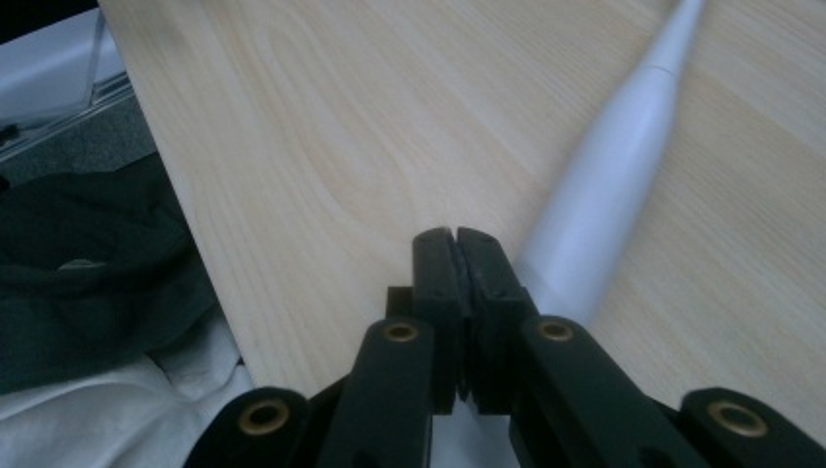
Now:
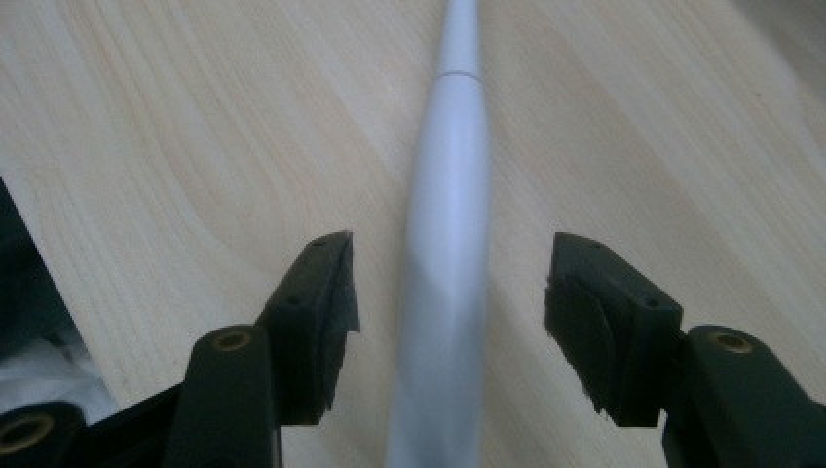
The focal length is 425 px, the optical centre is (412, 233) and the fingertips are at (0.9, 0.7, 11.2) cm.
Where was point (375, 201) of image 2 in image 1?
[498, 178]
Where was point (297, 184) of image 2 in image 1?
[422, 166]
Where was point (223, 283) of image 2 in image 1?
[353, 252]
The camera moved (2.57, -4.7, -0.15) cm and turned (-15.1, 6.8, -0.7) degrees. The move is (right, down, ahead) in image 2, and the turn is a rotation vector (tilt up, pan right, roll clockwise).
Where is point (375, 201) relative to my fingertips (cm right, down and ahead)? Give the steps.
Same point in image 1: (498, 178)
Lens distortion: small
Corrected for the turn = (498, 178) rotated by (15.1, -6.8, 0.7) degrees = (452, 60)
Parallax in y = 60 - 201 = -141 px
Pixels from centre = 60 - 233 = -173 px
Depth = (focal length * move down - pixels from centre * move ahead) / parallax = (425 * (-4.7) - (-173) * (-0.15)) / (-141) = (-1997.5 - 25.95) / (-141) = -2023.45 / (-141) = 14.4 cm
Right of the camera = (x - centre x) * depth / focal length = (375 - 412) * 14.4 / 425 = -1.3 cm
Down from the camera = (y - centre y) * depth / focal length = (201 - 233) * 14.4 / 425 = -1.1 cm
Offset = (right, down, depth) - fingertips = (-1.3, -1.1, 14.4) - (0.9, 0.7, 11.2) = (-2.2, -1.8, 3.2) cm
Would the fingertips close on that exact spot? no
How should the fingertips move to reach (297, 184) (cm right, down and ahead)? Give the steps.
Same point in image 1: (422, 166)
Lens distortion: small
Corrected for the turn = (422, 166) rotated by (15.1, -6.8, 0.7) degrees = (371, 42)
Parallax in y = 42 - 184 = -142 px
Pixels from centre = 42 - 233 = -191 px
Depth = (focal length * move down - pixels from centre * move ahead) / parallax = (425 * (-4.7) - (-191) * (-0.15)) / (-142) = (-1997.5 - 28.65) / (-142) = -2026.15 / (-142) = 14.3 cm
Right of the camera = (x - centre x) * depth / focal length = (297 - 412) * 14.3 / 425 = -3.9 cm
Down from the camera = (y - centre y) * depth / focal length = (184 - 233) * 14.3 / 425 = -1.6 cm
Offset = (right, down, depth) - fingertips = (-3.9, -1.6, 14.3) - (0.9, 0.7, 11.2) = (-4.8, -2.3, 3.1) cm
Would the fingertips close on that exact spot? no
